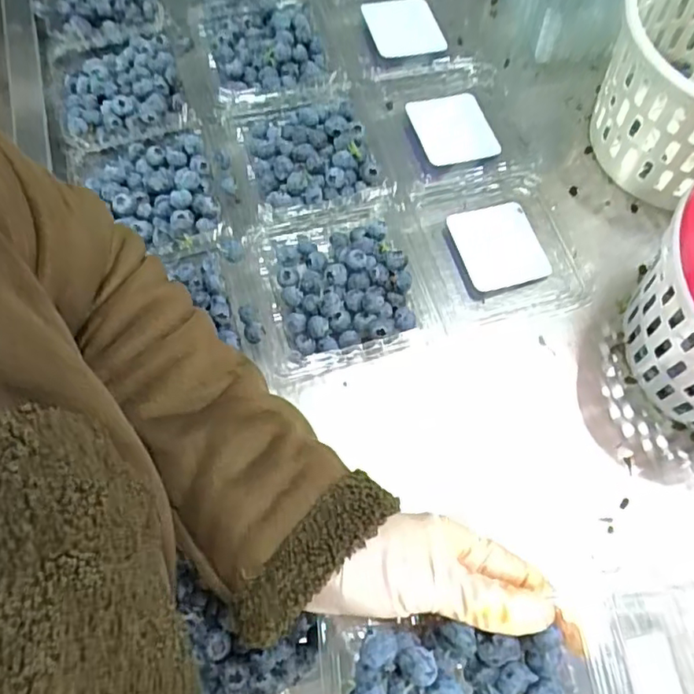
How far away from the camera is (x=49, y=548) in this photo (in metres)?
0.175

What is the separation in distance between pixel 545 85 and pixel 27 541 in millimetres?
569

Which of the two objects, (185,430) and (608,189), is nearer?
(185,430)

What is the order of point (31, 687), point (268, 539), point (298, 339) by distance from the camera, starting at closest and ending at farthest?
1. point (31, 687)
2. point (268, 539)
3. point (298, 339)

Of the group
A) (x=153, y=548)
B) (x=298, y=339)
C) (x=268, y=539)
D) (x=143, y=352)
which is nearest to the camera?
(x=153, y=548)

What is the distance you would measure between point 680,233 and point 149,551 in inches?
12.81

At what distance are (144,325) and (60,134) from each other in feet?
0.956

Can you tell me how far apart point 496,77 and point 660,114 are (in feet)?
0.550

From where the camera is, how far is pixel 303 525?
0.258 m

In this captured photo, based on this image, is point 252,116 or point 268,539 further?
point 252,116

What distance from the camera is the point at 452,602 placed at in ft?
0.828

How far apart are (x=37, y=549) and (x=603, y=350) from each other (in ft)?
1.293

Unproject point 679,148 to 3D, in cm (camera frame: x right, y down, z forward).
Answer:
(23.5, -14.1, 42.9)

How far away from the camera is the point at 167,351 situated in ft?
0.983

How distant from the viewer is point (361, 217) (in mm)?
484

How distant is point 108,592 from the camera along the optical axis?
19.3cm

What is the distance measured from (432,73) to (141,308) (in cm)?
36.9

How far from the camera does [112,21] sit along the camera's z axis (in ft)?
1.801

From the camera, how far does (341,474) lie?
28.2cm

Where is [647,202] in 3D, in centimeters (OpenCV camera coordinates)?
(24.2, -11.6, 48.8)

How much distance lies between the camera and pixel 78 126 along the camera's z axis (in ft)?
1.660

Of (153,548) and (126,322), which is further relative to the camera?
(126,322)

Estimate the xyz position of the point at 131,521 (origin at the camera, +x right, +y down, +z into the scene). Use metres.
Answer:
(-0.072, 0.059, 0.204)
